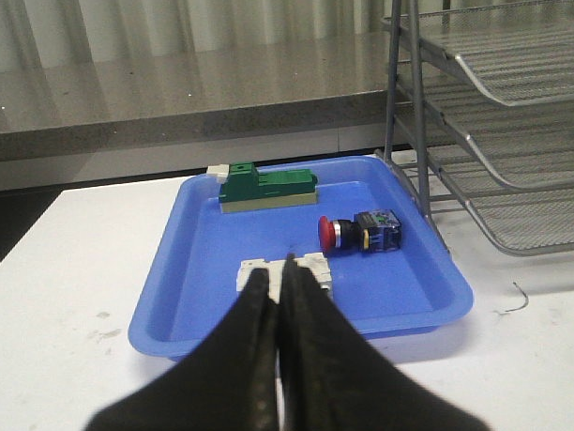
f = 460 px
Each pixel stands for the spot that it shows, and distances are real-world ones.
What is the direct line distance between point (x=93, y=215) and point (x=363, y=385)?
59.8 centimeters

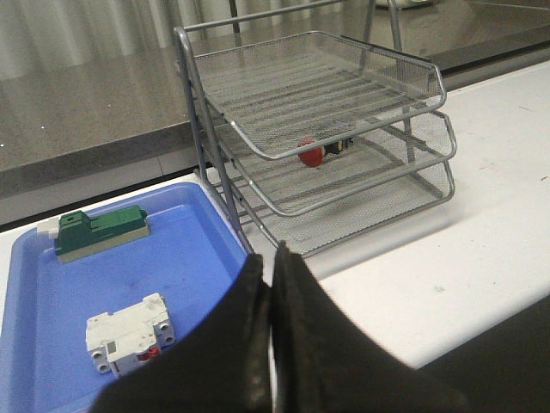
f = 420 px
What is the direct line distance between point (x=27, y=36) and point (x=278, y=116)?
93.6 centimeters

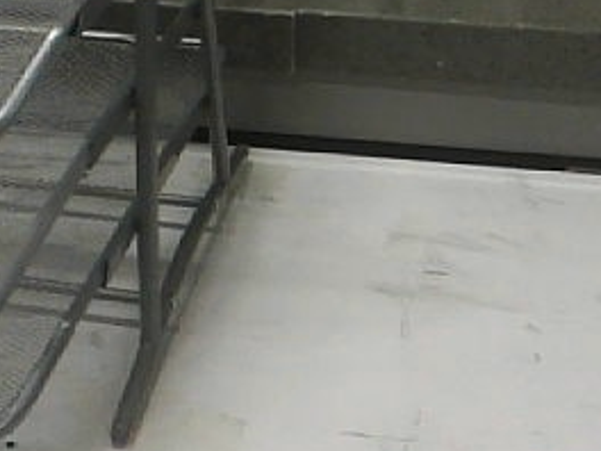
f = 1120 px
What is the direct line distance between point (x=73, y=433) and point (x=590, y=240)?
32.6 centimeters

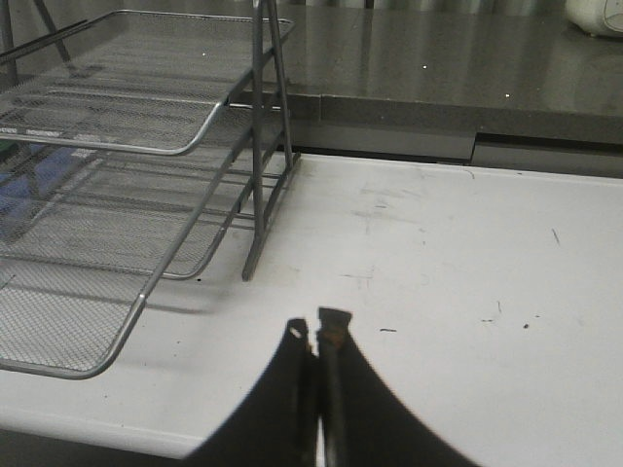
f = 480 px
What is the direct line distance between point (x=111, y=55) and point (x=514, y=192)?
55.7 centimeters

